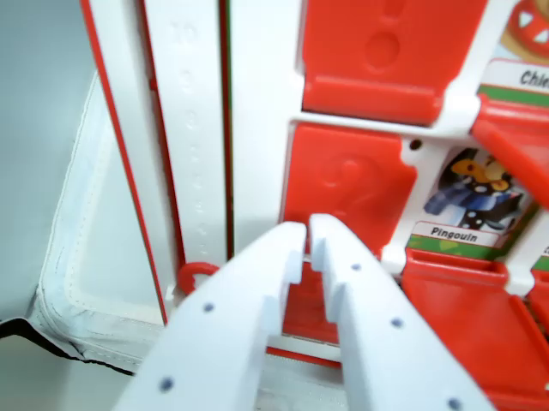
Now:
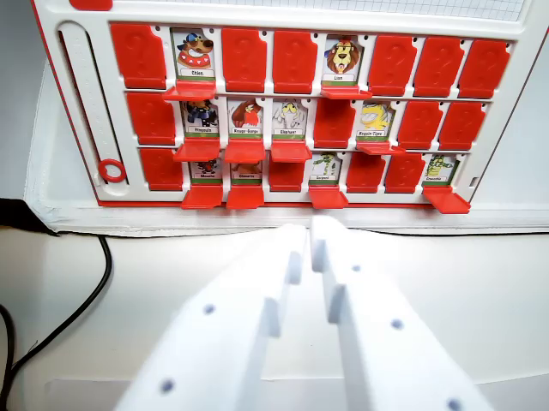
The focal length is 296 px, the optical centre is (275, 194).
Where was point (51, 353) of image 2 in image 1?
out of view
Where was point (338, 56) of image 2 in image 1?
out of view
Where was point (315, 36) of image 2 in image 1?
out of view
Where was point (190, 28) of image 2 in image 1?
out of view
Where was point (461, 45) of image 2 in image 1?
out of view
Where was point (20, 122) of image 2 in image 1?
[47, 139]
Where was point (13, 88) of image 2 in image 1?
[39, 75]
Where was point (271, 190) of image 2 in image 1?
out of view
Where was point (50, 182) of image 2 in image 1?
[87, 257]
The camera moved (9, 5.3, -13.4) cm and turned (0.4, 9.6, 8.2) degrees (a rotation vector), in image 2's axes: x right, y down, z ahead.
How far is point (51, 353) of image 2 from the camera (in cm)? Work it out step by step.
Match in image 1: out of view, so can't triangulate
Depth by eye ≈ 23.4 cm
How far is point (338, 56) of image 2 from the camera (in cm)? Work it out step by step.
Match in image 1: out of view, so can't triangulate
Depth by eye ≈ 19.4 cm
